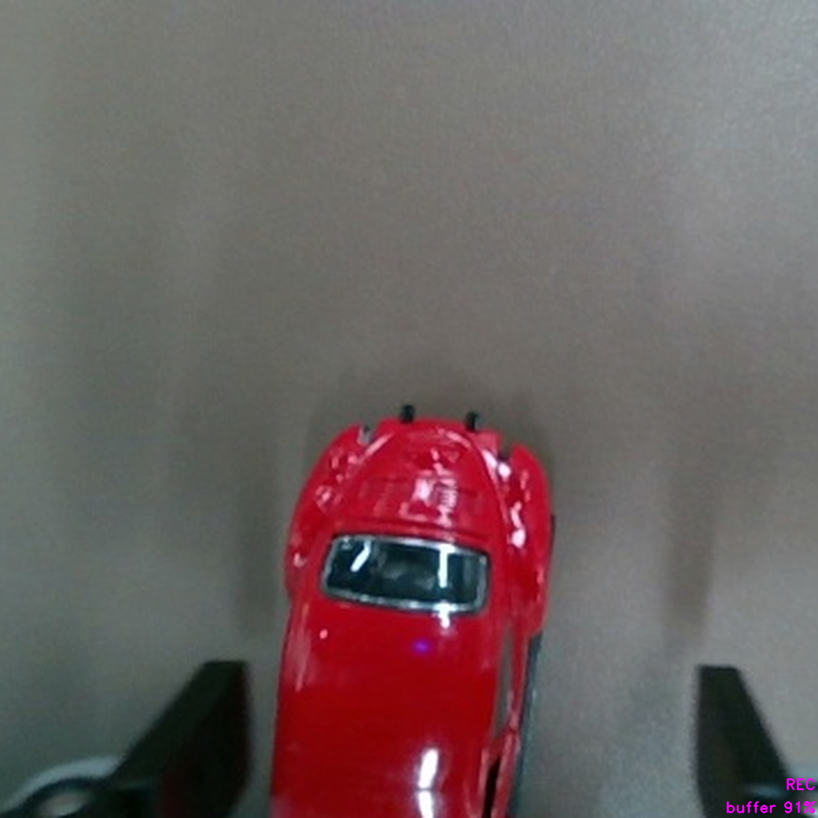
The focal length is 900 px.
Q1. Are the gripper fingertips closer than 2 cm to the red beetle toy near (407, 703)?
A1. Nope.

